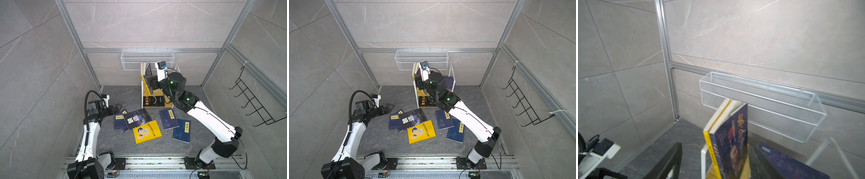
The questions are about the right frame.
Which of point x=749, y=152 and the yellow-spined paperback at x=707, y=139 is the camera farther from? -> The yellow-spined paperback at x=707, y=139.
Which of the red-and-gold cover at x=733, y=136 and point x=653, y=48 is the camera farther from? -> Point x=653, y=48.
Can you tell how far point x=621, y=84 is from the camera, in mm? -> 501 mm.
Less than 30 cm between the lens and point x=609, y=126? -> No.
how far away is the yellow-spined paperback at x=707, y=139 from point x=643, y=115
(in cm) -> 59.9 cm.
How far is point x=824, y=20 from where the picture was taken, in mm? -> 300 mm.
